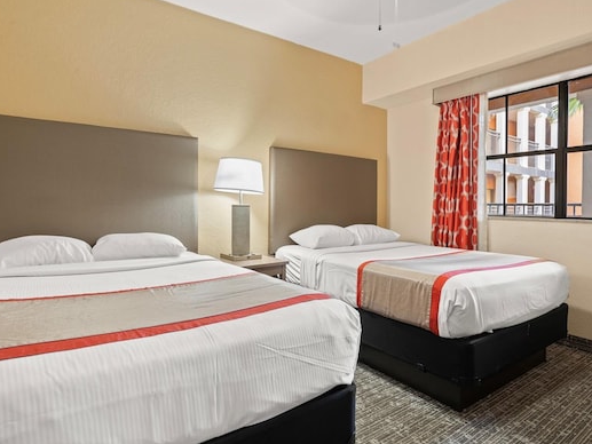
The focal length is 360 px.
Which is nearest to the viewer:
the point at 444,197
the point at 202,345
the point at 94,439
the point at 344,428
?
the point at 94,439

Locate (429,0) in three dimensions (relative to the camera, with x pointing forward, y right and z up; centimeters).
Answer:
(294, 110, 182)

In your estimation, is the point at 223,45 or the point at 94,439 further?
the point at 223,45

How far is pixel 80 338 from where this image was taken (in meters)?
1.07

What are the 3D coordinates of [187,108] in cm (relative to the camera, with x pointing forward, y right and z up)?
(320, -96, 100)

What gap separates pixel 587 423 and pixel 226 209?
9.62 ft

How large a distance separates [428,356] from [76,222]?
2555mm

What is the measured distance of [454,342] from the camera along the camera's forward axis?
6.49 feet

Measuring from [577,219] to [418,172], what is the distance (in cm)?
164

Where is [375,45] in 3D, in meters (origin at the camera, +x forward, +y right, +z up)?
(3.81, 0.84, 1.88)

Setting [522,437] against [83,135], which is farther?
[83,135]

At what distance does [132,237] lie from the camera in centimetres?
263

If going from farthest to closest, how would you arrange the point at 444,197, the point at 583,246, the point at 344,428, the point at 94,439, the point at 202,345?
the point at 444,197 → the point at 583,246 → the point at 344,428 → the point at 202,345 → the point at 94,439

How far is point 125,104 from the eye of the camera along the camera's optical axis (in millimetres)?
2916

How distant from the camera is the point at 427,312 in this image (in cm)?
207

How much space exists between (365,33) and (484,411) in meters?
3.29

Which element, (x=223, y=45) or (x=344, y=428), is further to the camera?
(x=223, y=45)

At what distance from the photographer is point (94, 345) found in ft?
3.38

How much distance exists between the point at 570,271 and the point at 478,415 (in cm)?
178

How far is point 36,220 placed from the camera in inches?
100

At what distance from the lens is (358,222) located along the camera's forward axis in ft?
14.2

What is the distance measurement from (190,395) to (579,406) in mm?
2249

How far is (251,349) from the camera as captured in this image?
46.9 inches
